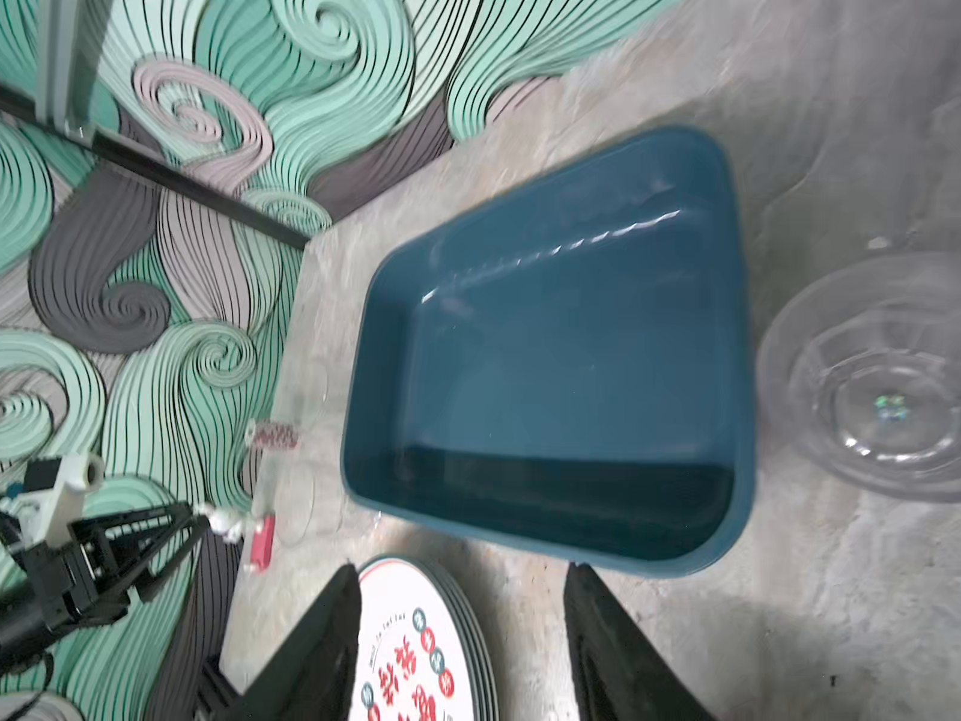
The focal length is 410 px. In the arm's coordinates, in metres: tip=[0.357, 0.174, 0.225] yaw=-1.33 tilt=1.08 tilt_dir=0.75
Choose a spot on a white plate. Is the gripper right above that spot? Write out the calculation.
White plate: pixel (406, 619)
Where the gripper would land: (663, 563)
Gap right in the image ≈ -0.252 m
Gap up in the image ≈ -0.050 m
Image right, in the arm's axes = (cos(yaw), sin(yaw)) = (cos(-1.33), sin(-1.33)) = (0.238, -0.971)
Image up, in the arm's axes = (-sin(yaw), cos(yaw)) = (0.971, 0.238)
Move = gap right * image right + gap up * image up = -0.252 * (0.238, -0.971) + (-0.050) * (0.971, 0.238) = (-0.109, 0.233) m
Goal = tip + move = (0.357, 0.174) + (-0.109, 0.233) = (0.248, 0.407) m
Length of the move = sqrt((-0.109)^2 + 0.233^2) = 0.257 m
Lined up (within 0.02 m)? 0.257 >= 0.02, so no
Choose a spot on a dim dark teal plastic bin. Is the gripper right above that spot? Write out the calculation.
Dim dark teal plastic bin: pixel (551, 419)
Where the gripper would land: (663, 563)
Gap right in the image ≈ -0.090 m
Gap up in the image ≈ 0.096 m
Image right, in the arm's axes = (cos(yaw), sin(yaw)) = (cos(-1.33), sin(-1.33)) = (0.238, -0.971)
Image up, in the arm's axes = (-sin(yaw), cos(yaw)) = (0.971, 0.238)
Move = gap right * image right + gap up * image up = -0.090 * (0.238, -0.971) + 0.096 * (0.971, 0.238) = (0.072, 0.110) m
Goal = tip + move = (0.357, 0.174) + (0.072, 0.110) = (0.429, 0.284) m
Length of the move = sqrt(0.072^2 + 0.110^2) = 0.131 m
Lined up (within 0.02 m)? 0.131 >= 0.02, so no
